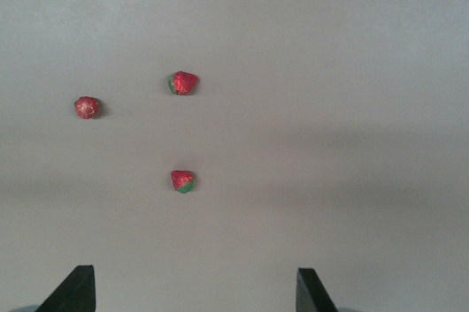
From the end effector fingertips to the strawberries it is 37.9 centimetres.
